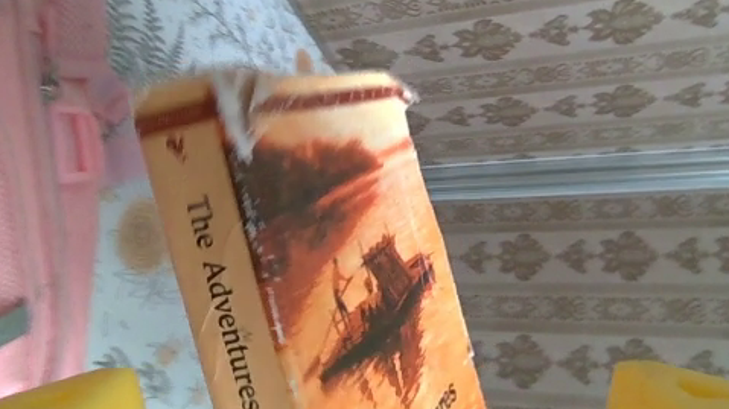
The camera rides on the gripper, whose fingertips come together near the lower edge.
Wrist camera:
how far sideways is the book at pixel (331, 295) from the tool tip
About 0.009 m to the left, I think.

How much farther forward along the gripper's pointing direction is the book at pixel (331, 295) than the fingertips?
Approx. 0.039 m.

